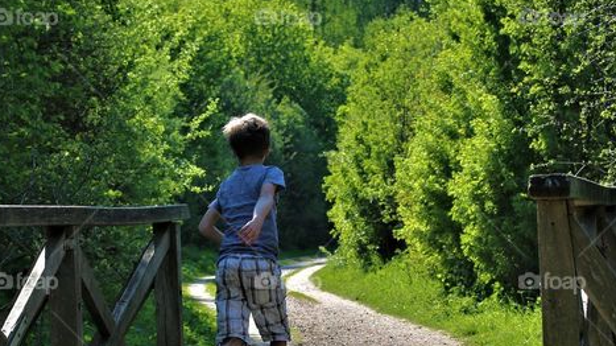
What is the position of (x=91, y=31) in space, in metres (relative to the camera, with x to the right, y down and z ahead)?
(-3.23, -2.12, 19.50)

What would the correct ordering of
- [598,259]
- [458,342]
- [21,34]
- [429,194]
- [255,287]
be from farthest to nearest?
[429,194], [458,342], [21,34], [255,287], [598,259]

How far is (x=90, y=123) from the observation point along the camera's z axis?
19.5 m

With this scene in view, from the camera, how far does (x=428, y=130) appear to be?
88.5 ft

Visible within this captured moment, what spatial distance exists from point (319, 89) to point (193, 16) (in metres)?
21.2

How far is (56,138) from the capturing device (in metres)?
16.3

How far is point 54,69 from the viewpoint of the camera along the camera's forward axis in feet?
55.2

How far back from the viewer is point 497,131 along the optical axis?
21.8 m

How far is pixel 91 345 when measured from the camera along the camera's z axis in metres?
8.09

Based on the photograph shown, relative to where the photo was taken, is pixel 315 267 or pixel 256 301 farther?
pixel 315 267

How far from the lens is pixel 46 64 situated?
17869 millimetres

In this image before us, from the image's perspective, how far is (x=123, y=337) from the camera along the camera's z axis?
8177mm

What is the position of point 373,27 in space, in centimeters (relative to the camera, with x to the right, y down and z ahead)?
(291, -644, 5823)

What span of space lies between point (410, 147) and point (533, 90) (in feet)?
35.5

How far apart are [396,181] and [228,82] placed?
18.7 meters

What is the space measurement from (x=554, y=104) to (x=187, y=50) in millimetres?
8979

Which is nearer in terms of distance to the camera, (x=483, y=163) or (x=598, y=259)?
(x=598, y=259)

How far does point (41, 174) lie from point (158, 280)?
6049 millimetres

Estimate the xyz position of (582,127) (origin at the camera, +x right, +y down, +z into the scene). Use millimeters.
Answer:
(4125, -678, 19817)

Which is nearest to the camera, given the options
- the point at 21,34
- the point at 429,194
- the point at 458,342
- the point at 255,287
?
the point at 255,287

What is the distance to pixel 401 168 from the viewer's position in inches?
1237

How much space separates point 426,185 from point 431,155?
0.65 m

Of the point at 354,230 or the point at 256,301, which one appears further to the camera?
the point at 354,230
